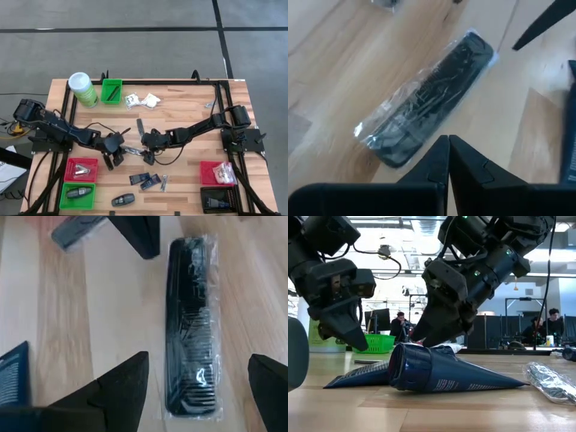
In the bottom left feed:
From the wrist camera view, how far is the wrapped black comb at (191, 324) from the fingertips? Use cm.
=> 4.4
